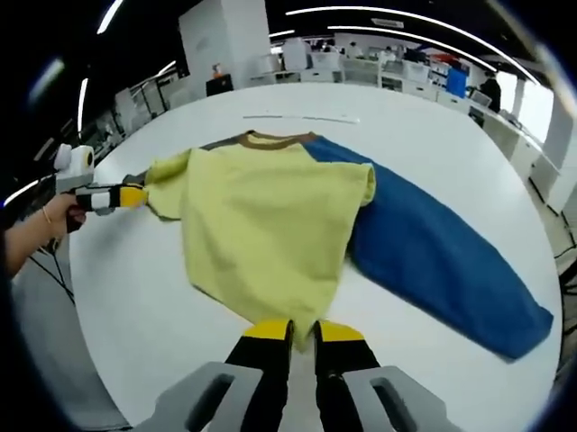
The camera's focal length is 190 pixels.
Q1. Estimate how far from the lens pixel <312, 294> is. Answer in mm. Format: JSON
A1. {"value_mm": 130}

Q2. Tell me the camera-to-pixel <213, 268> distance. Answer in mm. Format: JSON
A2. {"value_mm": 148}

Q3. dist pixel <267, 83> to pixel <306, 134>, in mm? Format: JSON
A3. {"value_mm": 2925}

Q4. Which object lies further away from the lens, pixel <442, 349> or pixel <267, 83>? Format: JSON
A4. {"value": "pixel <267, 83>"}

